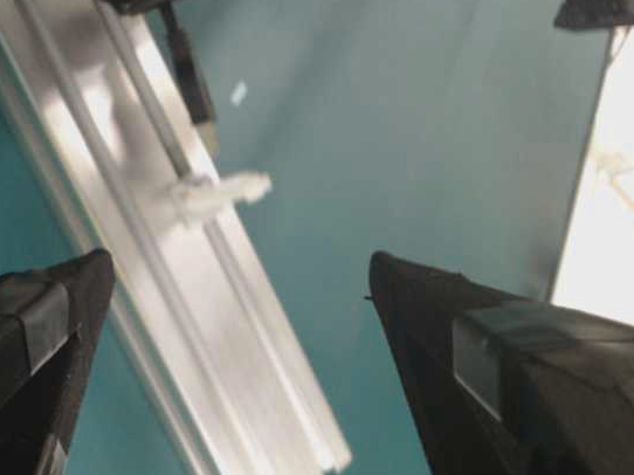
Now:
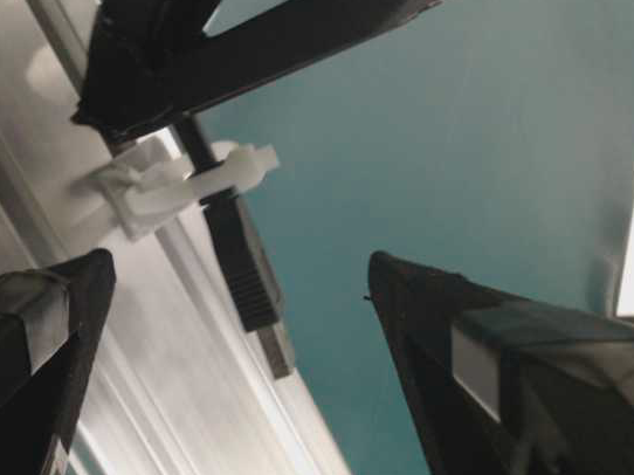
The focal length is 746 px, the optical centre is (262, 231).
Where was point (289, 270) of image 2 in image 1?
[287, 267]
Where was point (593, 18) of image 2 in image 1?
[533, 100]
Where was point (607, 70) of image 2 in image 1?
[544, 140]
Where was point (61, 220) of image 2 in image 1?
[146, 213]
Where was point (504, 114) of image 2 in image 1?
[455, 169]
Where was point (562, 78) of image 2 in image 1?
[504, 145]
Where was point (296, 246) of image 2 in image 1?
[292, 250]
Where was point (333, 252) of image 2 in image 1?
[319, 257]
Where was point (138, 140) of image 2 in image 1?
[194, 169]
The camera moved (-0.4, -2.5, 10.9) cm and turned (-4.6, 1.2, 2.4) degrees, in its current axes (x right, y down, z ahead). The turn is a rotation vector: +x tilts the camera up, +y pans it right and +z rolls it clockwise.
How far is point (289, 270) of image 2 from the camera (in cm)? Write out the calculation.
In image 1: (287, 267)
Lens distortion: small
Without the rotation = (287, 267) rotated by (4.6, -1.2, -2.4) degrees = (272, 206)
Parallax in y = 206 - 270 = -64 px
Pixels from centre = 206 - 231 = -25 px
Depth = (focal length * move down - pixels from centre * move ahead) / parallax = (746 * (-2.5) - (-25) * 10.9) / (-64) = (-1865 - (-272.5)) / (-64) = -1592.5 / (-64) = 24.9 cm
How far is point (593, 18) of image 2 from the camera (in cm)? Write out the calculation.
In image 1: (533, 100)
Lens distortion: small
Without the rotation = (533, 100) rotated by (4.6, -1.2, -2.4) degrees = (513, 27)
Parallax in x = 513 - 593 = -80 px
Pixels from centre = 513 - 262 = 251 px
Depth = (focal length * move right - pixels from centre * move ahead) / parallax = (746 * (-0.4) - 251 * 10.9) / (-80) = (-298.4 - 2735.9) / (-80) = -3034.3 / (-80) = 37.9 cm
